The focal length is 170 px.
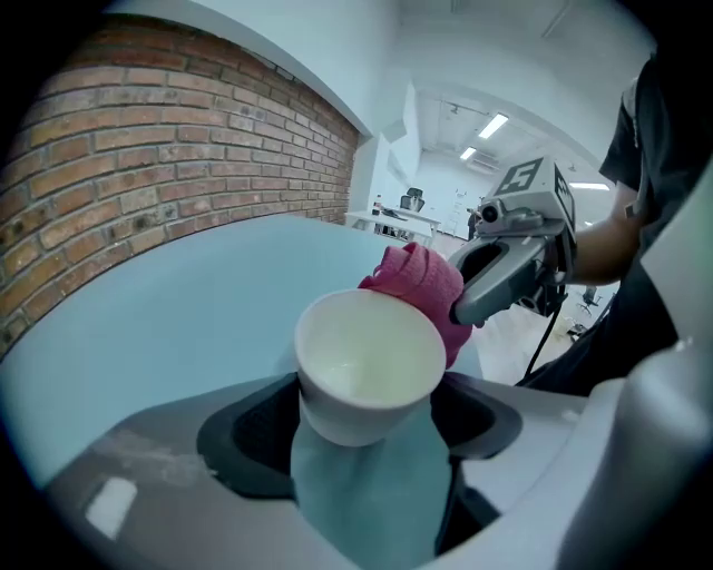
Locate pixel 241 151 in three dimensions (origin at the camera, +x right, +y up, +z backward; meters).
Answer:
(-0.435, 0.512, -0.437)

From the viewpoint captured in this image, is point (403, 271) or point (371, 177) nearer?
point (403, 271)

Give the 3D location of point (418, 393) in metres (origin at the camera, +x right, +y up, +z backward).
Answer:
(0.032, -0.056, -0.080)

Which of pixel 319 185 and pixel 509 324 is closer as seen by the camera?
pixel 319 185

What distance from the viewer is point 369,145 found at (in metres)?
1.148

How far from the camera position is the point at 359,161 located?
123.6 cm

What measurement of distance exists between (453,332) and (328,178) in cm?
124.8

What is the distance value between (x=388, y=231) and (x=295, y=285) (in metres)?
1.561

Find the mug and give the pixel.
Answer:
(368, 361)

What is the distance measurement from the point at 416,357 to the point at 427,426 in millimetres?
100

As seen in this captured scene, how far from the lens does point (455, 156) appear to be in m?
3.423

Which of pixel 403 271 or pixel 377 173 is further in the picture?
pixel 377 173

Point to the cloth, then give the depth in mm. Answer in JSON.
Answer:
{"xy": [421, 287], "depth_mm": 104}

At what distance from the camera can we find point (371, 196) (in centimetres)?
139.8

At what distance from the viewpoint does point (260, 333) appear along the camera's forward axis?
187 mm

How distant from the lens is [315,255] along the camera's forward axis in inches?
15.73

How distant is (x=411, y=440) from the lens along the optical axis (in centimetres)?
11.9

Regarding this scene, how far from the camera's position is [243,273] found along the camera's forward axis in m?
0.284

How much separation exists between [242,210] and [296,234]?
0.302m
